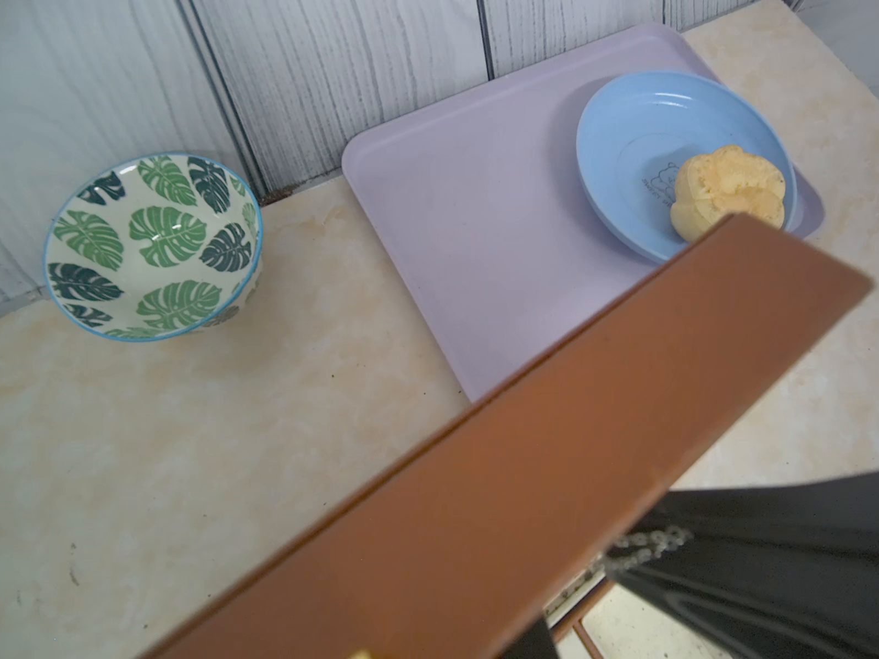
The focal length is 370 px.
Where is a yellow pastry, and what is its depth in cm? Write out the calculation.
Pixel: (729, 182)
Opposite edges: (675, 198), (784, 181)
Size in pixels = √((784 − 675)² + (198 − 181)²) = 110 px
Real size ≈ 9.3 cm
Depth = focal length × real size / size in pixels = 370 × 9.3 / 110 = 31.3 cm
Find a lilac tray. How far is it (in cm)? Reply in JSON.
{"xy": [465, 182], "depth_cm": 32.3}
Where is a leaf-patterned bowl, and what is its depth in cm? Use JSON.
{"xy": [154, 241], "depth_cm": 26.1}
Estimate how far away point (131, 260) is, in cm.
25.3
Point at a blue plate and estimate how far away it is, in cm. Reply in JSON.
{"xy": [659, 117], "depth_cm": 35.9}
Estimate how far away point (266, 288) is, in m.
0.28
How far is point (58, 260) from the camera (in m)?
0.22
